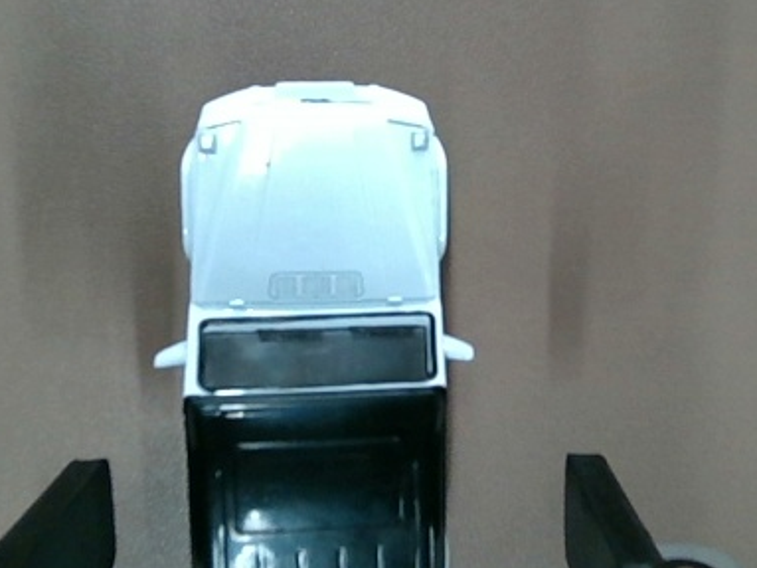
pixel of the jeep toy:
column 319, row 351
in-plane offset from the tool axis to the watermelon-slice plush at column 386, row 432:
Not in the image.
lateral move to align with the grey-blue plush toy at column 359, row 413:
Grey-blue plush toy not found.
